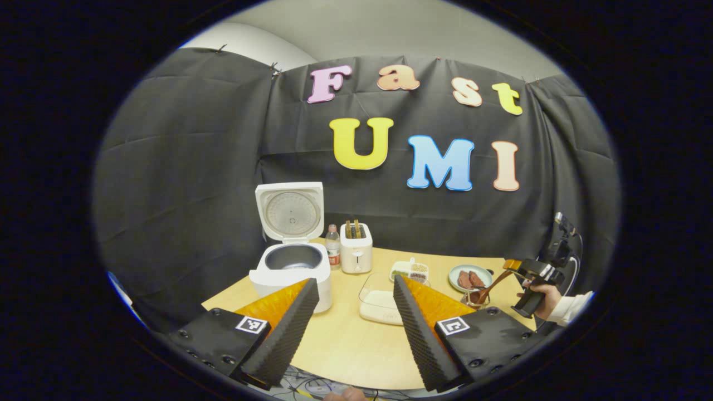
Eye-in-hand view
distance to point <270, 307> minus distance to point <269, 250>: -20.6 inches
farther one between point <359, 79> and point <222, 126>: point <359, 79>
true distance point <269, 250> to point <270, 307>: 24.1 inches
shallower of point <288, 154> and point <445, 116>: point <445, 116>
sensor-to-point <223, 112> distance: 27.6 inches
